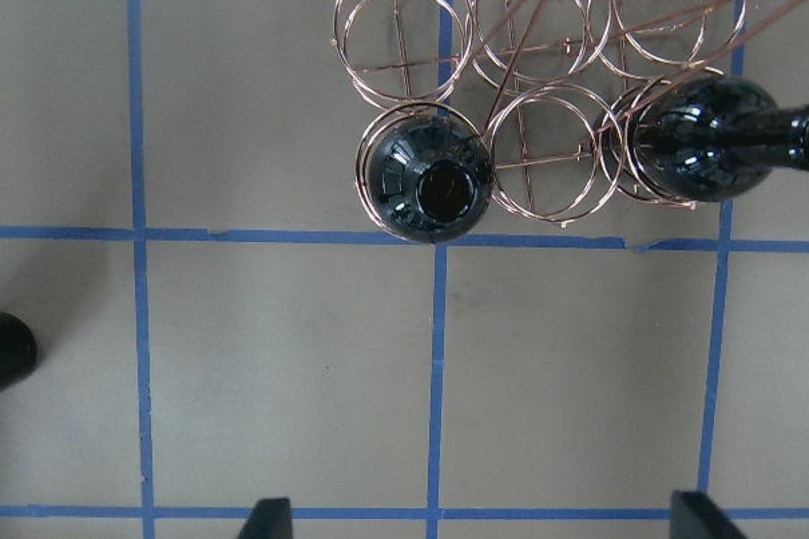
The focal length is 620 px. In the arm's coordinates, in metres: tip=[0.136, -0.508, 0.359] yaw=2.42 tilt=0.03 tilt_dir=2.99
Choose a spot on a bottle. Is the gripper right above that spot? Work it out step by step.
Bottle: at (709, 139)
Where the gripper would land: (435, 317)
Error right in the picture: about 0.143 m
Error up in the picture: about 0.118 m
Picture right, in the arm's axes = (cos(yaw), sin(yaw)) = (cos(2.42), sin(2.42)) = (-0.751, 0.661)
Picture up, in the arm's axes = (-sin(yaw), cos(yaw)) = (-0.661, -0.751)
Move = error right * picture right + error up * picture up = 0.143 * (-0.751, 0.661) + 0.118 * (-0.661, -0.751) = (-0.185, 0.006) m
New position = tip + move = (0.136, -0.508) + (-0.185, 0.006) = (-0.049, -0.502) m
Distance to move = sqrt((-0.185)^2 + 0.006^2) = 0.185 m
Lined up (within 0.02 m)? 0.185 >= 0.02, so no
